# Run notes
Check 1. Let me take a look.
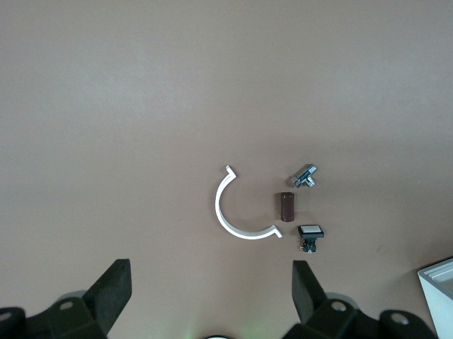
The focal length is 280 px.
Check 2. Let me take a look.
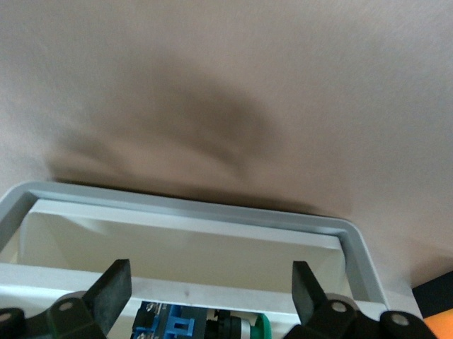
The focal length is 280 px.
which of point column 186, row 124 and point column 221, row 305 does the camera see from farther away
point column 186, row 124
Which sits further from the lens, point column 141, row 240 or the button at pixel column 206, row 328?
point column 141, row 240
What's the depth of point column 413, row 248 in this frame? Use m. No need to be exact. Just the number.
0.26
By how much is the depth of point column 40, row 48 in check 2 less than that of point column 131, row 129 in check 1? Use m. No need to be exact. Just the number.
0.43
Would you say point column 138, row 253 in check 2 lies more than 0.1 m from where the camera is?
Yes
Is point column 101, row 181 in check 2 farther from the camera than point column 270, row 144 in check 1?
No
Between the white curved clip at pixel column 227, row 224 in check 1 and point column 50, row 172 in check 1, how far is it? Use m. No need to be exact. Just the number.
0.41
